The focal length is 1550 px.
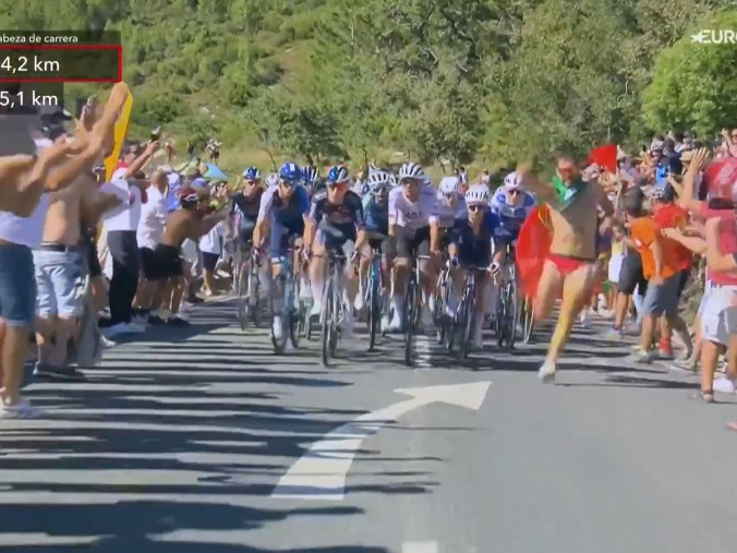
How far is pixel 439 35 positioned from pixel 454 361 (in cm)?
4585

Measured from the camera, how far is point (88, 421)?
33.8ft

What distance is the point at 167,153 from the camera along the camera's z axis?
60.0 ft

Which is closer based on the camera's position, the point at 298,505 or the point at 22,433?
the point at 298,505

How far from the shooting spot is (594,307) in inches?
945

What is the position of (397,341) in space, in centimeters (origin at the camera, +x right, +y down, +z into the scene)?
(31, 70, 1671)

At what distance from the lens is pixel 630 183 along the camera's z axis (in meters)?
19.4

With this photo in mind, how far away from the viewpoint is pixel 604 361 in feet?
51.9

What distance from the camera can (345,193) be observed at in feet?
50.5

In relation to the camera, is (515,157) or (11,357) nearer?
(11,357)

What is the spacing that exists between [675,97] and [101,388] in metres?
17.5

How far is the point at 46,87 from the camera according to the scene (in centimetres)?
2484

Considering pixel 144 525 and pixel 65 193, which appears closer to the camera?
pixel 144 525

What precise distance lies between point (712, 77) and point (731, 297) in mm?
14978

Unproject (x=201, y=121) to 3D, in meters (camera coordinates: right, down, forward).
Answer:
(-8.01, -7.41, 74.29)

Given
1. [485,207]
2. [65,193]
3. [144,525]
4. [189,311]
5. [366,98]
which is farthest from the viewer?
[366,98]

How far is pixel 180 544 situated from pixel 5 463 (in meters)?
2.14

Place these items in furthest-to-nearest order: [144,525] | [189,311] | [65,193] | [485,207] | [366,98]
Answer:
[366,98] → [189,311] → [485,207] → [65,193] → [144,525]

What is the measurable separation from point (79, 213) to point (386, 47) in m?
51.8

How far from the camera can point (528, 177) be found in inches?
545

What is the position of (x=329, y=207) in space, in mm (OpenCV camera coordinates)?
(-383, -679, 15370)

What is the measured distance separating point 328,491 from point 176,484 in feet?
2.68

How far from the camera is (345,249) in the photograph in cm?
1530
